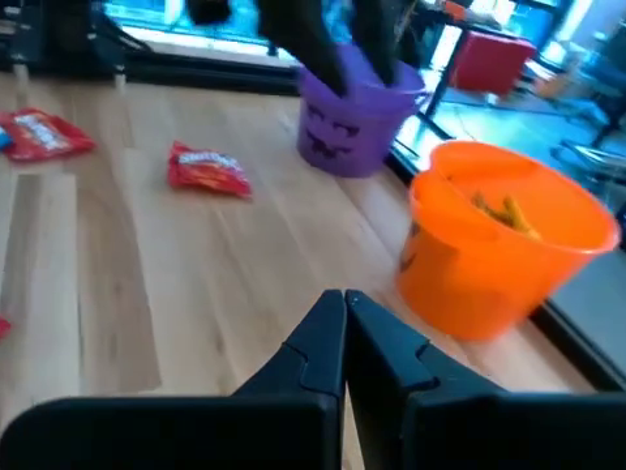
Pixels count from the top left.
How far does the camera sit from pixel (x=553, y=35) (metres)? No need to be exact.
4.63 metres
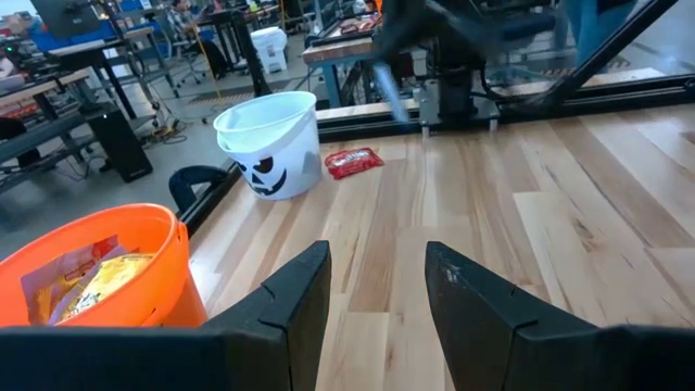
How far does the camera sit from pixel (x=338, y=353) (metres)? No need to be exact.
0.28 metres
